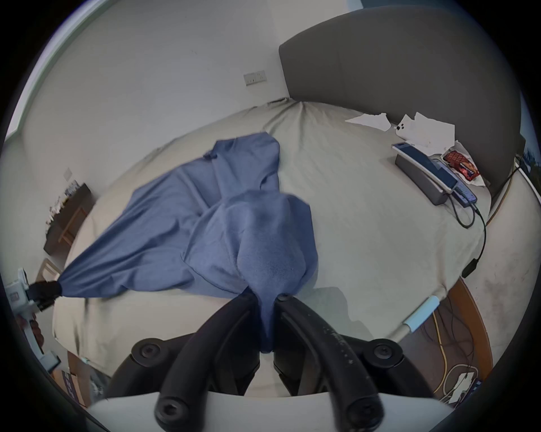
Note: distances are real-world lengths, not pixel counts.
Query: How distant is the spot at pixel (189, 285) from the spot at pixel (163, 128)? A rough figure will do.
Result: 139 centimeters
Query: Tell me the distance from the viewpoint to the spot at pixel (189, 285). A rough figure will do.
Result: 20 centimeters
Query: Between the spot at pixel (213, 140) and the spot at pixel (286, 325), how far is it? A rough figure will do.
Result: 78 centimeters
Query: What depth does the camera see the spot at pixel (373, 284) at? A rough figure will do.
Result: 15 centimeters
Query: how much farther is the spot at pixel (163, 128) compared to the spot at pixel (213, 140)
A rough figure will do.
Result: 34 centimeters
Query: The spot at pixel (330, 289) closer than 7 centimeters to the lens?
Result: no
